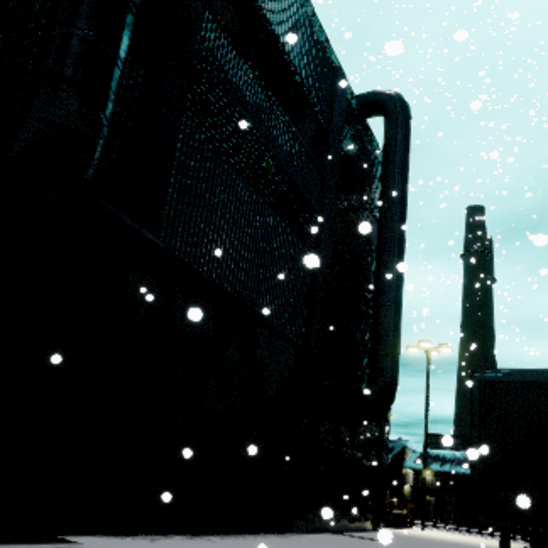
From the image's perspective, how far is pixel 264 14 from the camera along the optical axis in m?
14.7

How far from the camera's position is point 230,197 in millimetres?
12415

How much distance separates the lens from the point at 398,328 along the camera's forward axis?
17.7 meters

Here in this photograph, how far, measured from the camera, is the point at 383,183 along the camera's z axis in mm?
19906

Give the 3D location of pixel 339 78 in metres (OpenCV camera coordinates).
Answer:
(2.09, -6.47, 19.10)

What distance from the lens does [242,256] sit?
12697 millimetres

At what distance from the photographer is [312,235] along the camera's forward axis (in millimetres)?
16602

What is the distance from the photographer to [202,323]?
11.0 metres

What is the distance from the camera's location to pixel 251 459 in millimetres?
12320

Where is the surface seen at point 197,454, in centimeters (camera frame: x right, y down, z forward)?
(-156, 361, 1042)

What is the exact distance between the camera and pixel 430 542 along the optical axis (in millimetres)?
18619
